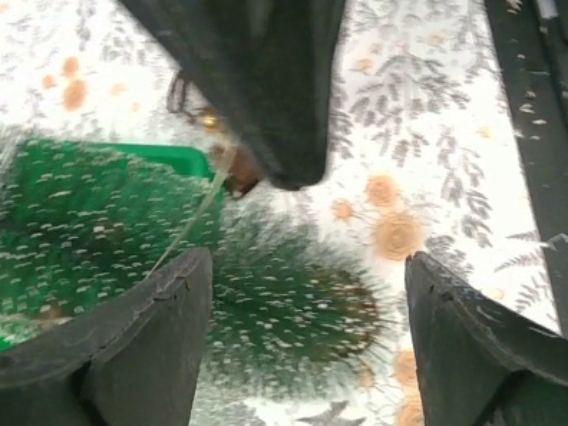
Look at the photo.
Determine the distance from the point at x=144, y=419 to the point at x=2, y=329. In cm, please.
18.6 cm
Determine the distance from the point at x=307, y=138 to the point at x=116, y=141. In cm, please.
53.9 cm
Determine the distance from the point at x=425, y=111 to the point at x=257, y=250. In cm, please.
23.5 cm
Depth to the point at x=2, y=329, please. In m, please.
0.252 m
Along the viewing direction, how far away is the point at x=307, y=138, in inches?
5.1 in
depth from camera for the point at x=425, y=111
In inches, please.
18.5 in
